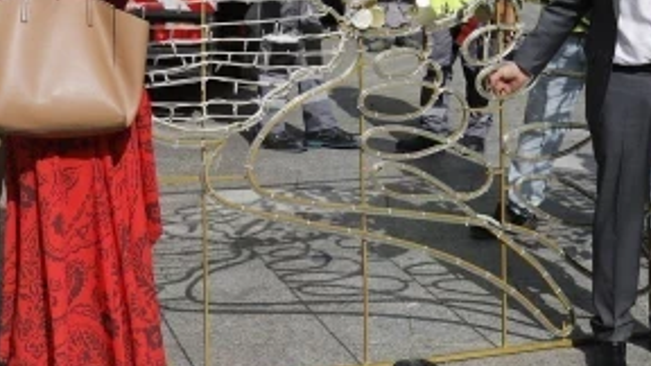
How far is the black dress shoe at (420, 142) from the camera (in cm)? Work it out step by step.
Edge pixels: (395, 143), (439, 143)
Actual size parallel to the image plane ≈ 24.5 cm
Size in the image = 439 − 395 = 44 px
Focal length ≈ 1400 px
Distance = focal length × actual size / size in the image = 1400 × 24.5 / 44 = 779.5 cm
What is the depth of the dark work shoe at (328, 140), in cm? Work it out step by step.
Edge pixels: (304, 139), (356, 139)
Actual size parallel to the image plane ≈ 28.6 cm
Size in the image = 356 − 304 = 52 px
Distance = focal length × actual size / size in the image = 1400 × 28.6 / 52 = 770.0 cm
